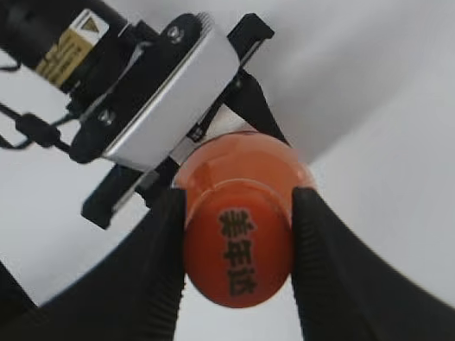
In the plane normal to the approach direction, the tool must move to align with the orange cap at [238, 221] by 0.1 centimeters left and 0.8 centimeters up.
